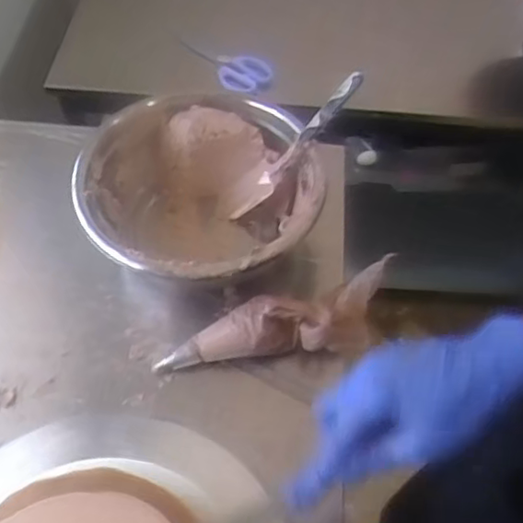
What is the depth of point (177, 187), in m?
0.663
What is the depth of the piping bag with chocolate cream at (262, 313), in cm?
65.6
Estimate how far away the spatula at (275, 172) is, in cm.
73.3
